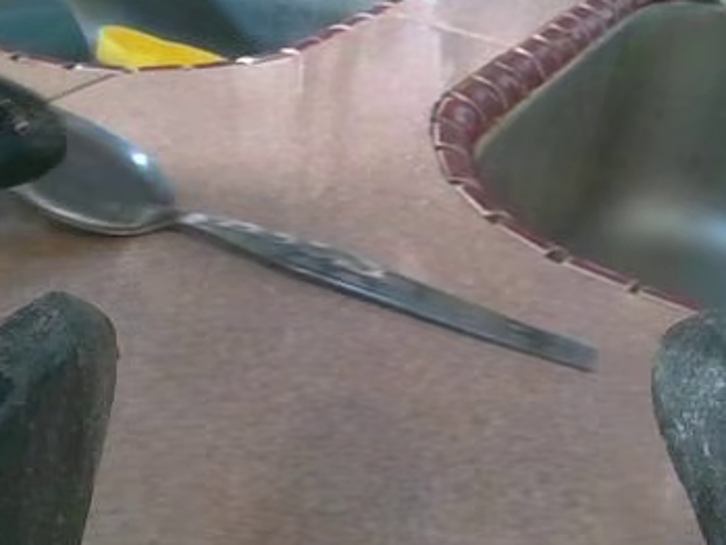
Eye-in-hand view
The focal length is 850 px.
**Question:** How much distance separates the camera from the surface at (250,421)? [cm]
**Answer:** It's roughly 16.2 cm from the lens.

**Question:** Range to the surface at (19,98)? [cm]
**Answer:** 18.0 cm, roughly.

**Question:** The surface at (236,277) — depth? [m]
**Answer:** The surface at (236,277) sits about 0.200 m away.

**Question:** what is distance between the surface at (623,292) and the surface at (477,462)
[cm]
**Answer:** Around 7.2 cm.

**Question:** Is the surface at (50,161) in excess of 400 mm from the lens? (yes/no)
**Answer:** No

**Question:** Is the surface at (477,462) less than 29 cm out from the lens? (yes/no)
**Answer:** Yes

